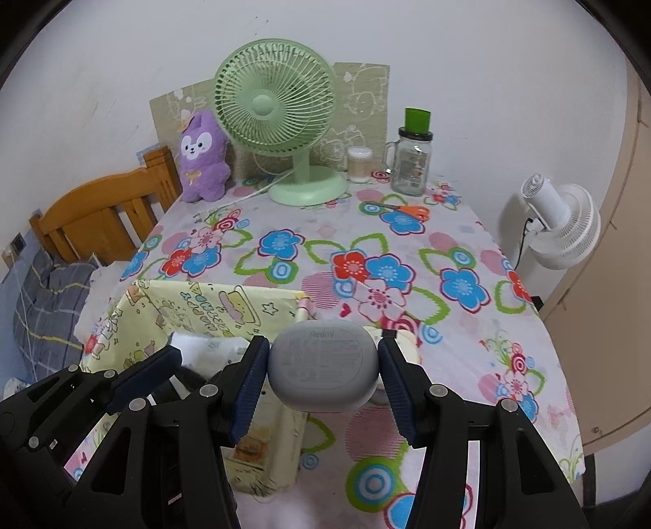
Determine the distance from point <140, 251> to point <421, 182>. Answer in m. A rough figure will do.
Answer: Approximately 0.60 meters.
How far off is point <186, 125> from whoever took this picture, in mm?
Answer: Approximately 442 millimeters.
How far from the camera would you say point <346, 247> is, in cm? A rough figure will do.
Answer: Approximately 38 centimeters.
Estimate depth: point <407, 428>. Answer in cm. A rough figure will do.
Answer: Approximately 7 centimeters.
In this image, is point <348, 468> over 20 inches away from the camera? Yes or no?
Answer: No.
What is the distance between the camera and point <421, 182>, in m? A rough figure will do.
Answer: Approximately 0.46 meters.
